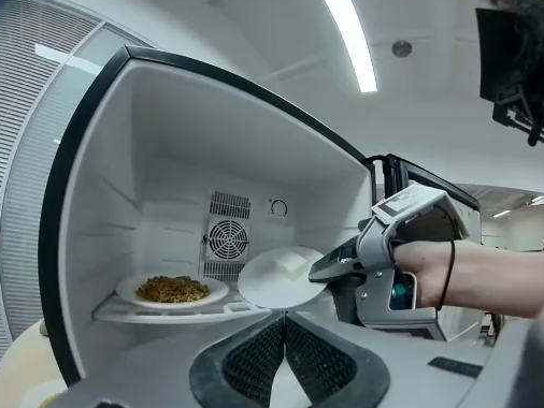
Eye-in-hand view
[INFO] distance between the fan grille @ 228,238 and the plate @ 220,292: 14.1 cm.
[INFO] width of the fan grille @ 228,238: 8.2 cm.
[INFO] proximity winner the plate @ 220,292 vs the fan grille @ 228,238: The plate.
